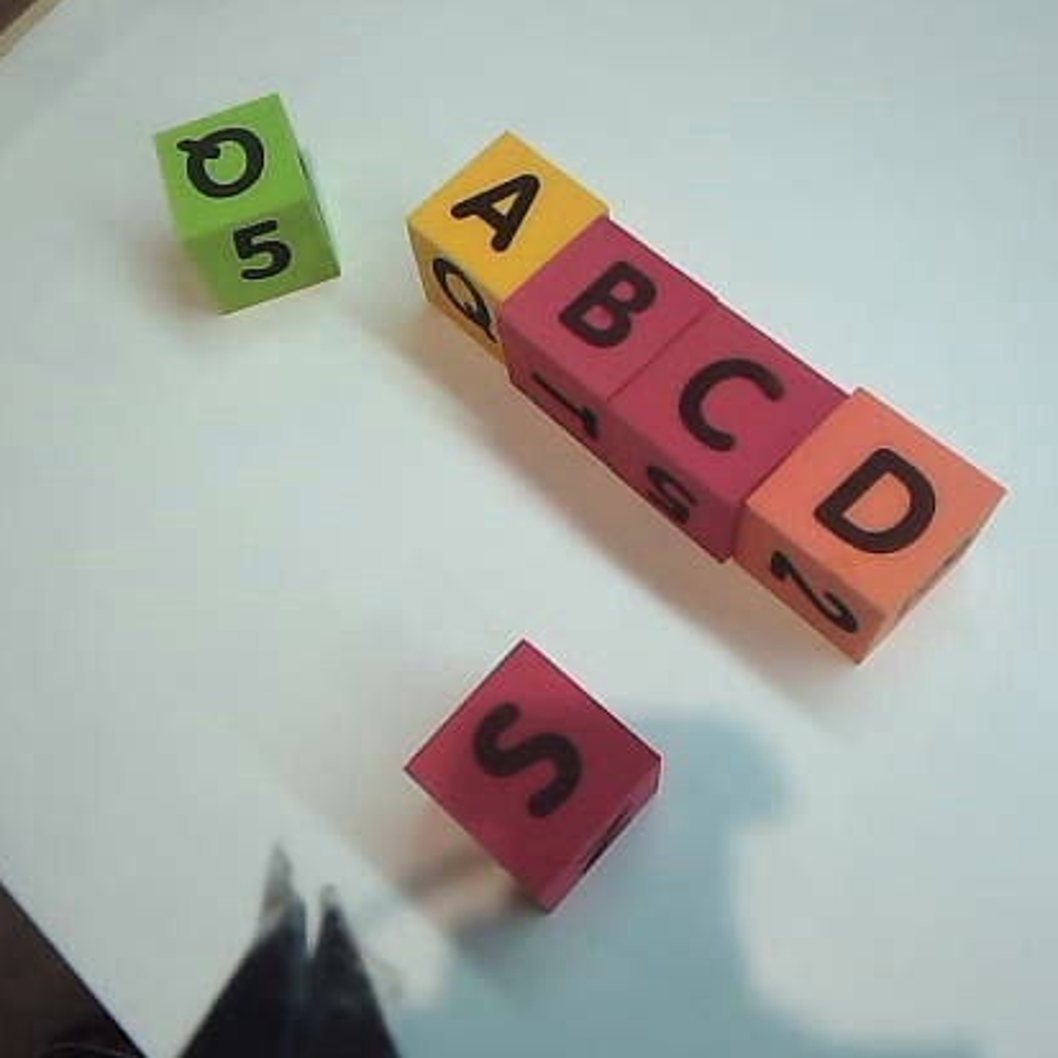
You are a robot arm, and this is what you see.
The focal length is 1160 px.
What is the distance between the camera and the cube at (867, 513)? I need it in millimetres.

331

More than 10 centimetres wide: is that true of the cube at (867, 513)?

No.

